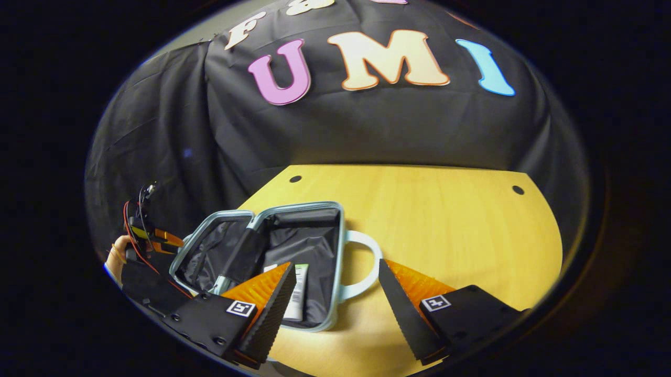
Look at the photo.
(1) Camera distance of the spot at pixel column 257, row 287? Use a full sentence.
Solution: In camera coordinates, the spot at pixel column 257, row 287 has a depth of 9.6 centimetres.
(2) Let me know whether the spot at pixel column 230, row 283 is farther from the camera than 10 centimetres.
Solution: Yes
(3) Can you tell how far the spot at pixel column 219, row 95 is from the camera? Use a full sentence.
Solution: In camera coordinates, the spot at pixel column 219, row 95 has a depth of 61.0 centimetres.
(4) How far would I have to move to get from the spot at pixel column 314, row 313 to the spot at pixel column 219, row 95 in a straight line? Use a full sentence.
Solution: From the spot at pixel column 314, row 313 to the spot at pixel column 219, row 95 it is 112.4 centimetres.
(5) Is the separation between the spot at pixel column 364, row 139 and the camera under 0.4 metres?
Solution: No
